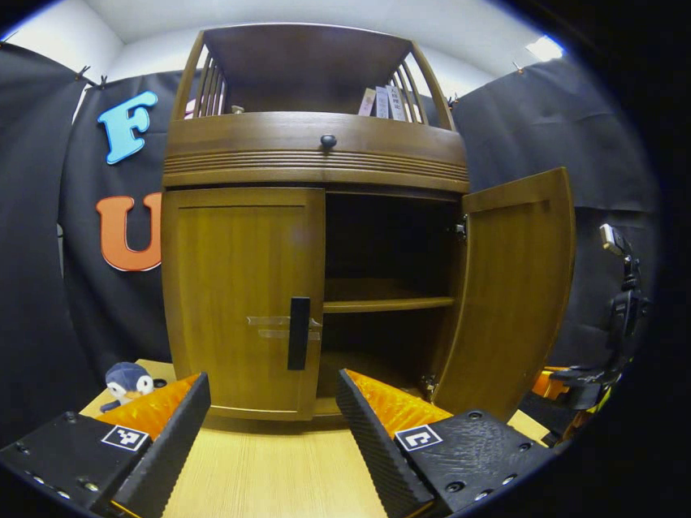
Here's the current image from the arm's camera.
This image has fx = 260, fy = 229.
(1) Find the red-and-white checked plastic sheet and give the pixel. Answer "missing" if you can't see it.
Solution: missing
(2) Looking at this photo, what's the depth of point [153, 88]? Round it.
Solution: Approximately 24 inches.
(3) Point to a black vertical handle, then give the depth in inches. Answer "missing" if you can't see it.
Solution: [300, 333], 16 inches
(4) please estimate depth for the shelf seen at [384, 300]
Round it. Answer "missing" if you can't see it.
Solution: Approximately 18 inches.
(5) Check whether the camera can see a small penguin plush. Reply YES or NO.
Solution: YES.
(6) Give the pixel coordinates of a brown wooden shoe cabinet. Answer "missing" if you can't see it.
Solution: [316, 150]
